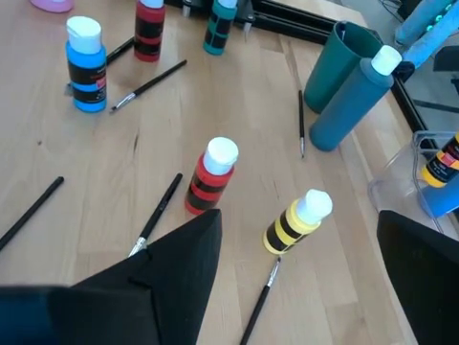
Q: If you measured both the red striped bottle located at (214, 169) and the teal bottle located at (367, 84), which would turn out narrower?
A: The red striped bottle
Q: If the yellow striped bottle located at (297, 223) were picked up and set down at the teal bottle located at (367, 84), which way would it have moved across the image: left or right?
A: Right
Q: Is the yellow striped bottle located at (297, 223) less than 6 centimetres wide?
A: Yep
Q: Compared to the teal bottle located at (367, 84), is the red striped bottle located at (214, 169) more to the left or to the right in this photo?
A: Left
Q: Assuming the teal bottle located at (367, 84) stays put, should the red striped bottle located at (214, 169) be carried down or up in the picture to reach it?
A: Up
